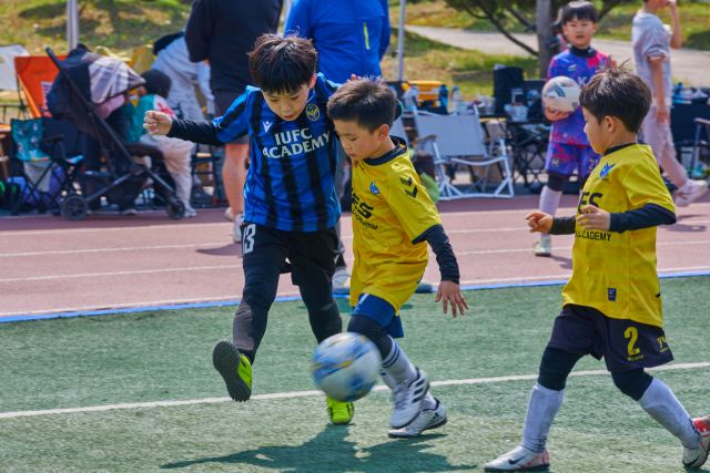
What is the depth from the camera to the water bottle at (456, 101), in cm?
2475.0
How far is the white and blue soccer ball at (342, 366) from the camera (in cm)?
624.2
